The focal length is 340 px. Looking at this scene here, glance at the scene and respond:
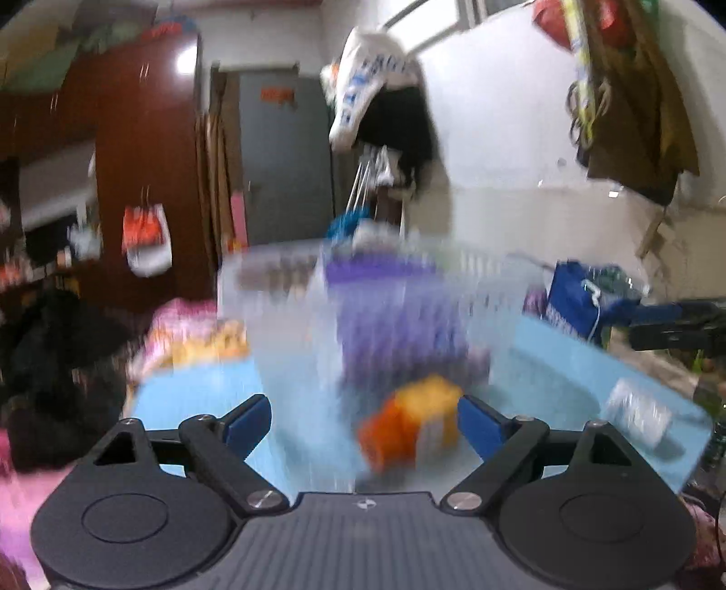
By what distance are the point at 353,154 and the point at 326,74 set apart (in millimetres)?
905

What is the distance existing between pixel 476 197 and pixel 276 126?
6.240ft

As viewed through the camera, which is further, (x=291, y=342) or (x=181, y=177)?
(x=181, y=177)

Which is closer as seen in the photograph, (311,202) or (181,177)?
(181,177)

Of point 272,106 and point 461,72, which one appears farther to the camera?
point 272,106

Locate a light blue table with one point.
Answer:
(567, 377)

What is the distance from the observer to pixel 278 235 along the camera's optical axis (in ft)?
8.63

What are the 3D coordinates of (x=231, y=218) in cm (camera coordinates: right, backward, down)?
(-105.6, -246.6, -83.5)

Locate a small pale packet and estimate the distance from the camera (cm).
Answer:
[635, 409], 22.0 cm

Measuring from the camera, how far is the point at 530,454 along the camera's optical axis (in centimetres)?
7.9

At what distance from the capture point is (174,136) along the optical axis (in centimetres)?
177.7

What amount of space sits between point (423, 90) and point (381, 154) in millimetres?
382

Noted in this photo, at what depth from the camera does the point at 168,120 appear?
171.4cm

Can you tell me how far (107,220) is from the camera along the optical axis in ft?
5.84

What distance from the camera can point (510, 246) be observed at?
108.2 cm

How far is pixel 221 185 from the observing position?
2.35m

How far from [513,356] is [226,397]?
341 mm

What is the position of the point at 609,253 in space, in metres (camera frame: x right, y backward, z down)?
(0.665, -0.728, -0.187)

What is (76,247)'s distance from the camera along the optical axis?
69.58 inches

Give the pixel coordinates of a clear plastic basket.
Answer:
(281,291)
